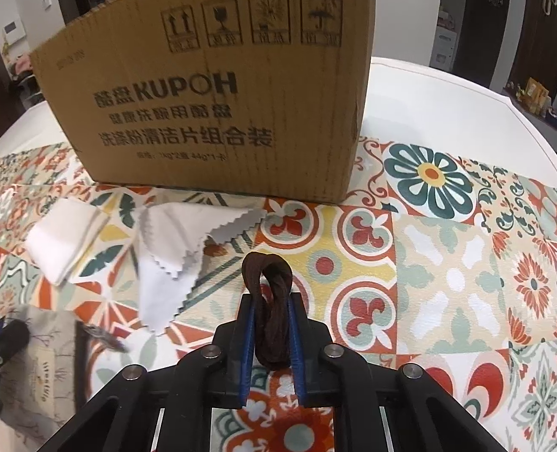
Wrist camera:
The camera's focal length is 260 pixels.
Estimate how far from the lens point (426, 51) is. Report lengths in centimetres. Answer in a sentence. It's roughly 89.9 cm from the lens.
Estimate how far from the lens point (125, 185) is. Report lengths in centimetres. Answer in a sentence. It's roughly 20.5 cm from the lens.
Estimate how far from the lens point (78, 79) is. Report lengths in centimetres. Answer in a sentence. It's roughly 11.1 cm from the lens.
